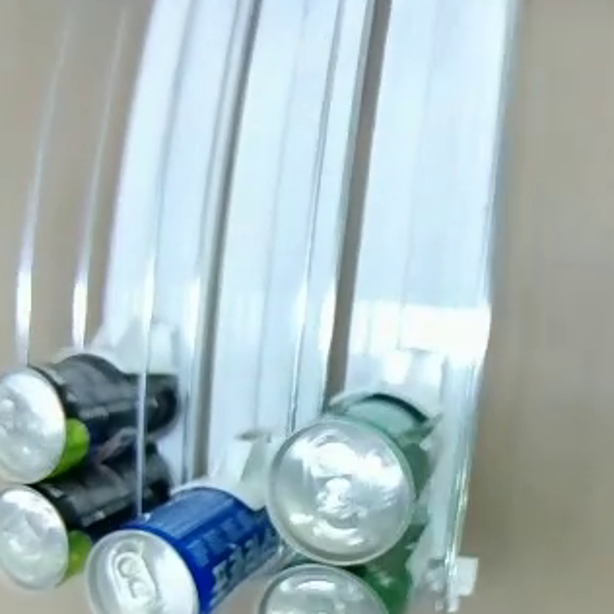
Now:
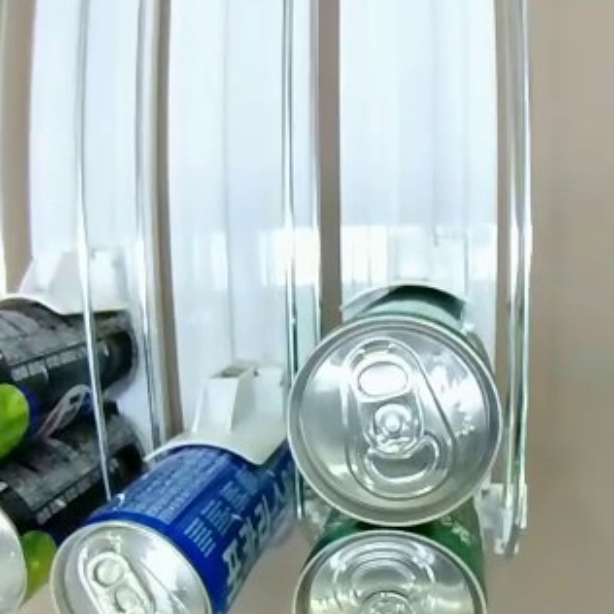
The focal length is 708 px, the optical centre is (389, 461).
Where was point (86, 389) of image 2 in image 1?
[134, 432]
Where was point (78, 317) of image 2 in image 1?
[136, 376]
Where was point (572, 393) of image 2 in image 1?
[522, 489]
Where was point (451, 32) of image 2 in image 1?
[459, 181]
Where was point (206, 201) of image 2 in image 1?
[249, 295]
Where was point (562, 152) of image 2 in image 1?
[537, 290]
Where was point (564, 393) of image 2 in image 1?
[516, 489]
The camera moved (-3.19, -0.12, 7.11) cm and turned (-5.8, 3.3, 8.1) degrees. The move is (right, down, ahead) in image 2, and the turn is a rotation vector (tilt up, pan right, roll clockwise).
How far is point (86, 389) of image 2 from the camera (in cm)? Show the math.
Same point in image 1: (134, 432)
Lens distortion: too large to triangulate
Depth ≈ 25.6 cm
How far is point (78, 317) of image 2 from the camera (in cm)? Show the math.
Same point in image 1: (136, 376)
Lens distortion: too large to triangulate
Depth ≈ 25.4 cm
